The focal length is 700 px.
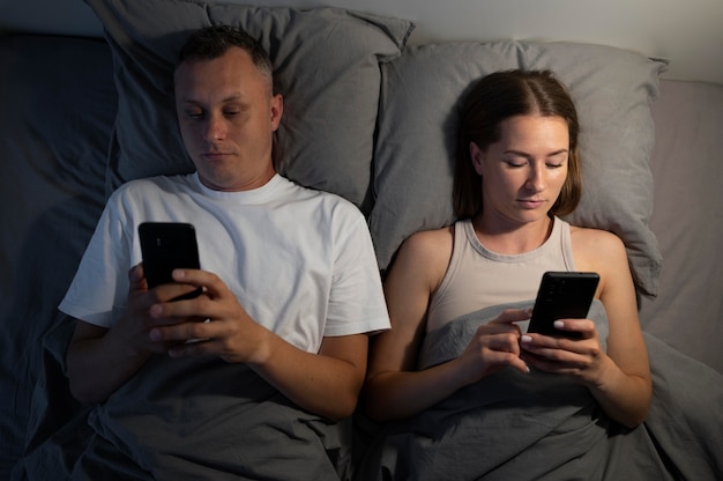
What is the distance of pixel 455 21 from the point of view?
1.64 meters

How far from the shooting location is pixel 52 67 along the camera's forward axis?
1722 mm

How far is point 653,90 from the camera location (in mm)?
1595

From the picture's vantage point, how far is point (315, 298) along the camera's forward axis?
1.36 meters

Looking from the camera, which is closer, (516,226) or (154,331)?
(154,331)

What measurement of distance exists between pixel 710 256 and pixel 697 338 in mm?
199

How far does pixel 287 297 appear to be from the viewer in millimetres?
1342

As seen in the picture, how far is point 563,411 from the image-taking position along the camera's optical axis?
1.25 metres

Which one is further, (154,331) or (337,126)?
(337,126)

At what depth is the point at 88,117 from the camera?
1689 millimetres

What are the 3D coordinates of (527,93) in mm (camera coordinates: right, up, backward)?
(330, 293, -1385)

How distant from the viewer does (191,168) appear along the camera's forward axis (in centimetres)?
151

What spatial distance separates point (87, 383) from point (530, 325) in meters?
0.81

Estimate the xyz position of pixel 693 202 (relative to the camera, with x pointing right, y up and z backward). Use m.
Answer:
(0.79, 0.09, -1.65)

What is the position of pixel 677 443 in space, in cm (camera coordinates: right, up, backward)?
(60, -39, -133)

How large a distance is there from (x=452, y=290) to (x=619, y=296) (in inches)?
13.1

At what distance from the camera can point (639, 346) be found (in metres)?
1.36

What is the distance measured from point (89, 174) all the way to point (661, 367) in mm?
1339

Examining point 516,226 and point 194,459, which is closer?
point 194,459

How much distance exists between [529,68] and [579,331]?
0.67 m

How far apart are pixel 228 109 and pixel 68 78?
607mm
